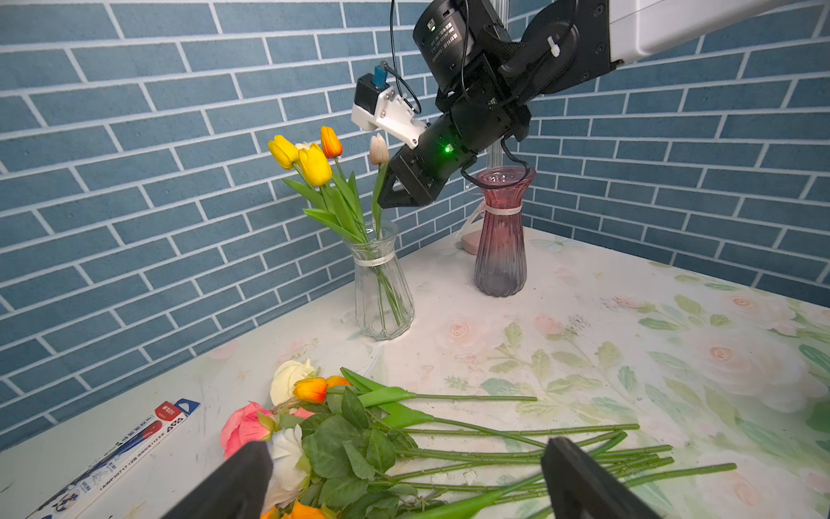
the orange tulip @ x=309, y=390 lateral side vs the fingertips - left
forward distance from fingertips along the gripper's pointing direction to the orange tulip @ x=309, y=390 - 21 centimetres
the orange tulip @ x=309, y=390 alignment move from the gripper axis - left by 12 centimetres, down by 20 centimetres
